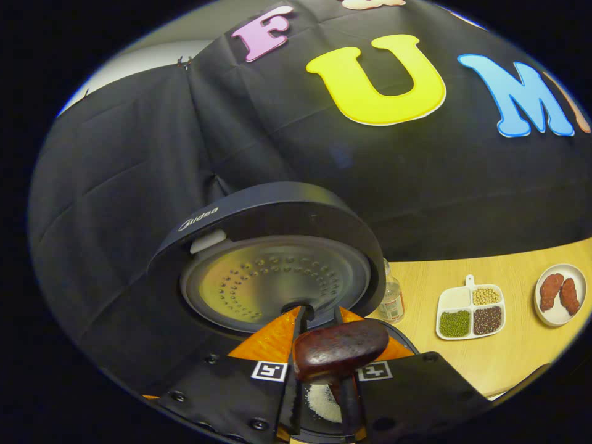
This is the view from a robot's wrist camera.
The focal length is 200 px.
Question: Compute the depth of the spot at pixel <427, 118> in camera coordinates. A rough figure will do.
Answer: about 31 centimetres

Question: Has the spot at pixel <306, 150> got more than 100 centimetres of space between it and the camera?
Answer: no

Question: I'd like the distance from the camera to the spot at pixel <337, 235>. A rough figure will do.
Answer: about 12 centimetres

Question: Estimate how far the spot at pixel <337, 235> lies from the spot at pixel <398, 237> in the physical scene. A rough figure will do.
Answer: about 53 centimetres

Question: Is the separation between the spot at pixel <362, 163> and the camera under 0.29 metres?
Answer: no

